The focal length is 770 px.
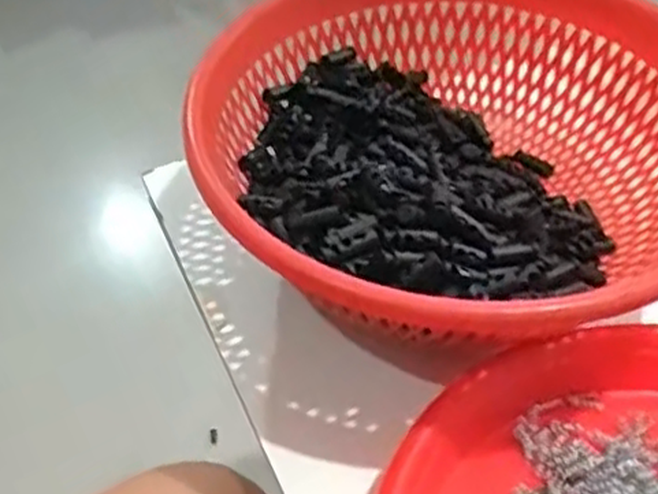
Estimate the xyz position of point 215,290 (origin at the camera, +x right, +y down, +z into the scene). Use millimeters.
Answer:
(-62, 24, 417)

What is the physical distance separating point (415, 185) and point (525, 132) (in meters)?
0.16

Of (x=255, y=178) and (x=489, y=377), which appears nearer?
(x=489, y=377)

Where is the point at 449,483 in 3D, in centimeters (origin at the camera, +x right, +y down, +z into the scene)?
(5.2, 10.4, 34.7)

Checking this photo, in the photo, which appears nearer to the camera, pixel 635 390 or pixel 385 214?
pixel 385 214

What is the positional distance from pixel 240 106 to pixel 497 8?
16.7 centimetres

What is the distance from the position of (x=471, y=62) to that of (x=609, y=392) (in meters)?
0.22

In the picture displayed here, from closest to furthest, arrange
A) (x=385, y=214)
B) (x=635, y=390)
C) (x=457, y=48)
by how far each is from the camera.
1. (x=385, y=214)
2. (x=635, y=390)
3. (x=457, y=48)

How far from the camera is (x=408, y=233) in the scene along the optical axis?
336 mm

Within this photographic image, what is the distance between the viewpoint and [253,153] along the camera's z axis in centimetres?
42.1

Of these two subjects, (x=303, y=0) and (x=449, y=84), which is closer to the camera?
(x=303, y=0)

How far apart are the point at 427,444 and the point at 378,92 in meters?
0.21

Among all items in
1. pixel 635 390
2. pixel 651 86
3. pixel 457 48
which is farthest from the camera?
pixel 457 48

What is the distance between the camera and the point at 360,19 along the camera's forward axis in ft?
1.53

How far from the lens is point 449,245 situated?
344 mm

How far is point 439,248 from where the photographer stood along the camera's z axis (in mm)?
341

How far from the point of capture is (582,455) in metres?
0.35

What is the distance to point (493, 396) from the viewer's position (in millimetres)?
358

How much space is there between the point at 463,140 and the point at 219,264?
0.16 metres

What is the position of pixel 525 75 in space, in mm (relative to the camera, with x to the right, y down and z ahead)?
(117, -103, 483)

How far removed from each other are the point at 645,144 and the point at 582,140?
0.135 feet

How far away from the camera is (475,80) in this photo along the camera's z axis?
49.5cm

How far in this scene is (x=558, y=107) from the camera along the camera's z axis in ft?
1.55
